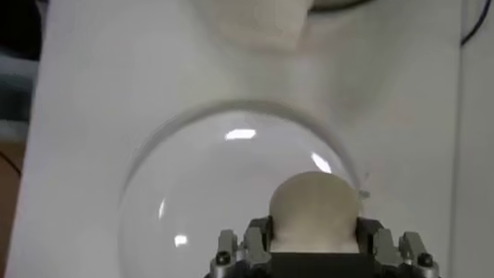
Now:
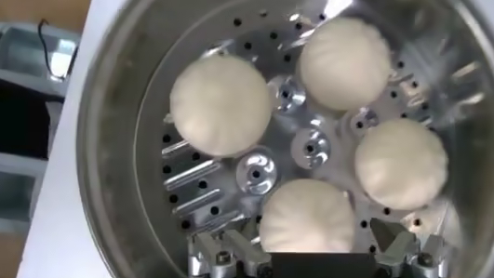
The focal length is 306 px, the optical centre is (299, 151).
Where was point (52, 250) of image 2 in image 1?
[65, 24]
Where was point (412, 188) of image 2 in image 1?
out of view
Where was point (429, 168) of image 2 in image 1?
out of view
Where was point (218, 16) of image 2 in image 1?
out of view
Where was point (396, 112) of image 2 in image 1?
out of view
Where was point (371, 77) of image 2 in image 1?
out of view
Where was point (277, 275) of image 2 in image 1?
on the gripper
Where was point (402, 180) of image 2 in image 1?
out of view
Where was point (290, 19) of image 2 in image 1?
out of view
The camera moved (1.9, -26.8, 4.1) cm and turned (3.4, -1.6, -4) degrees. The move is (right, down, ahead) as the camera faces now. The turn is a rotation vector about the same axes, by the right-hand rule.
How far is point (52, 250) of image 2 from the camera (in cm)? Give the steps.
In image 1: (65, 24)
Lens distortion: small
Without the rotation = (65, 24) rotated by (-3.4, 1.6, 4) degrees = (92, 32)
Parallax in y = 32 − 250 = -218 px
Pixels from centre = 32 − 151 = -119 px
Depth = (focal length × move down − pixels from centre × move ahead) ÷ parallax = (306 × (-26.8) − (-119) × 4.1) ÷ (-218) = (-8200.8 − (-487.9)) ÷ (-218) = -7712.9 ÷ (-218) = 35.4 cm
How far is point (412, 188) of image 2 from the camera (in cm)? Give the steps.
In image 1: out of view, so can't triangulate
Depth by eye ≈ 22.8 cm
